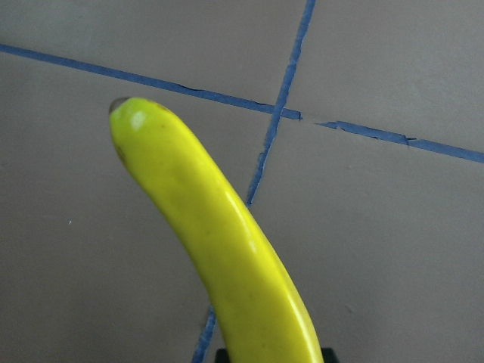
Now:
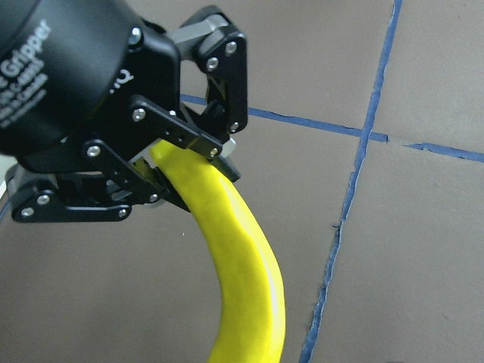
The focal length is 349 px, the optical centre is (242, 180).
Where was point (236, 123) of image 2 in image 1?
moved
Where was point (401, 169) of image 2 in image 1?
[313, 149]
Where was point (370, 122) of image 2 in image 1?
[284, 98]
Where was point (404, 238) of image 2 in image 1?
[311, 224]
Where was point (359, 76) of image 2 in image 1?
[275, 47]
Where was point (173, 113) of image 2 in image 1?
moved
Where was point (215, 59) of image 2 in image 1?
moved
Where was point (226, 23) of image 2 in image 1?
moved
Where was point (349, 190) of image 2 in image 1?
[256, 172]
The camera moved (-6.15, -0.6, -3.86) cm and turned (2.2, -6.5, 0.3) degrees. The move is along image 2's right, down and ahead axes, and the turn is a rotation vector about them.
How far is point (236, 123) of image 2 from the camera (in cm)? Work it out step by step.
Same point in image 1: it moved, so can't triangulate
Depth by eye ≈ 16.7 cm
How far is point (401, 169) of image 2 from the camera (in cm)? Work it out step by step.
Same point in image 1: (313, 149)
Lens distortion: small
With the camera's turn undone = (313, 149) rotated by (-2.2, 6.5, -0.3) degrees = (355, 161)
Parallax in x = 355 - 401 = -46 px
Pixels from centre = 355 - 242 = 113 px
Depth = (focal length · move right - pixels from centre · move ahead) / parallax = (349 · (-6.15) - 113 · (-3.86)) / (-46) = (-2146.35 - (-436.18)) / (-46) = -1710.17 / (-46) = 37.2 cm
